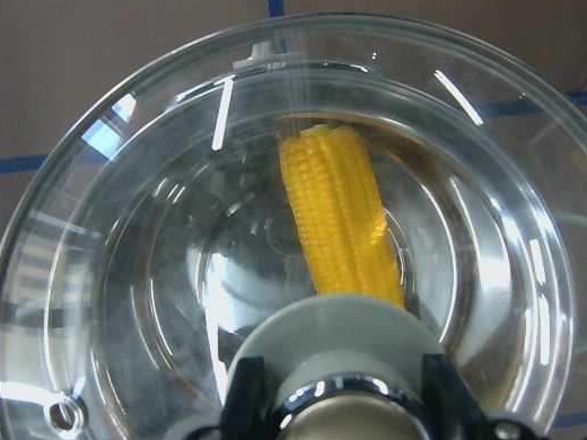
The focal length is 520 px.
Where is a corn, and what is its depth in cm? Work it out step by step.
Position in the image: (329, 178)
Edge pixels: (299, 233), (383, 209)
Apparent span = √((383 - 299)² + (233 - 209)²) = 87 px
Real span ≈ 4.6 cm
Depth = focal length · real span / apparent span = 520 · 4.6 / 87 = 27.5 cm
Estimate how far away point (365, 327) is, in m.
0.149
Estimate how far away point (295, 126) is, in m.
0.235
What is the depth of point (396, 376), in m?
0.138
